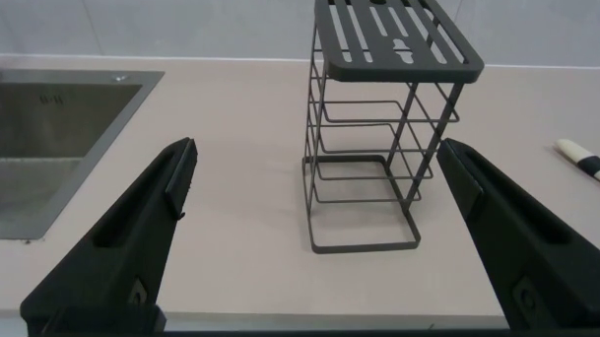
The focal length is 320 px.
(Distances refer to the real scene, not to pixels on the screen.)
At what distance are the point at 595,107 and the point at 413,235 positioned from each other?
1.620 feet

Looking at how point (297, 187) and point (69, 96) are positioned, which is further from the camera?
point (69, 96)

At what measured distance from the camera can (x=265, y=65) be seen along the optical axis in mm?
669

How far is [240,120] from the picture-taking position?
20.28 inches

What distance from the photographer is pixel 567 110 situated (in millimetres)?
563

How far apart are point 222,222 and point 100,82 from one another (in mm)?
434

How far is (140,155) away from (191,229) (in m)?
0.164

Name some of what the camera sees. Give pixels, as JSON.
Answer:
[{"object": "rack", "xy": [381, 127]}]

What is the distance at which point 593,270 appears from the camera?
0.072 m

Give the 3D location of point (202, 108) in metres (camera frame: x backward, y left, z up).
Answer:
(-0.540, 0.165, 0.099)

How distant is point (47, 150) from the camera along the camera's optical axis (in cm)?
67.1

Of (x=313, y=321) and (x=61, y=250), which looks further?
(x=61, y=250)

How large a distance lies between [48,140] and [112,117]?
0.167m

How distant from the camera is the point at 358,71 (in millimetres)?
207

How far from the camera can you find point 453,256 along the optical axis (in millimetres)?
335

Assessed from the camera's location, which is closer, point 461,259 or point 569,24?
point 461,259

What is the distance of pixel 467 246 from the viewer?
1.130 ft

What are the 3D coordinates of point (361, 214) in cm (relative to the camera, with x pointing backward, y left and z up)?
(-37.0, -7.0, -5.3)
